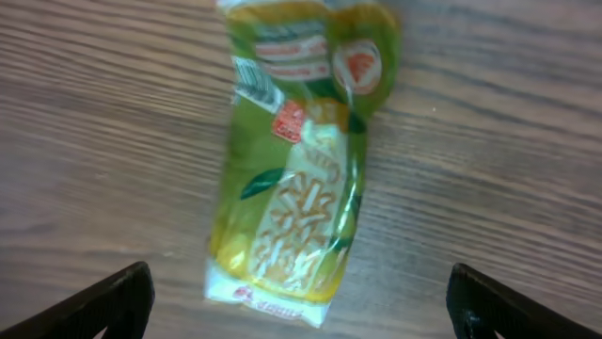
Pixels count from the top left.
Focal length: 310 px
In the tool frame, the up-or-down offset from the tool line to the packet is 65 mm up.
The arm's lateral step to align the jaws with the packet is 6 mm to the right.
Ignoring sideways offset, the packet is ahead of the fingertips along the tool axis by 45 mm.
